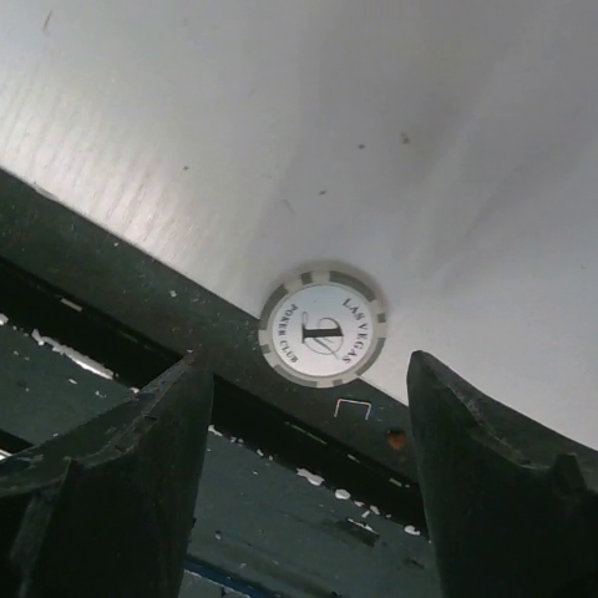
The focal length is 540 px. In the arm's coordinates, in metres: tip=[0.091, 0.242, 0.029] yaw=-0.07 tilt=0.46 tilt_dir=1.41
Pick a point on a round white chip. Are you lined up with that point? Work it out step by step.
Round white chip: pixel (324, 323)
Going straight down, the gripper lands at: (307, 324)
Offset right in the image ≈ 0.005 m
Offset up in the image ≈ 0.000 m
Image right, in the arm's axes = (cos(yaw), sin(yaw)) = (cos(-0.07), sin(-0.07)) = (0.998, -0.070)
Image up, in the arm's axes = (-sin(yaw), cos(yaw)) = (0.070, 0.998)
Move = offset right × image right + offset up × image up = 0.005 × (0.998, -0.070) + 0.000 × (0.070, 0.998) = (0.005, 0.000) m
New position = tip + move = (0.091, 0.242) + (0.005, 0.000) = (0.096, 0.242) m
Length of the move = √(0.005² + 0.000²) = 0.005 m
Lined up (within 0.02 m)? 0.005 < 0.02, so yes
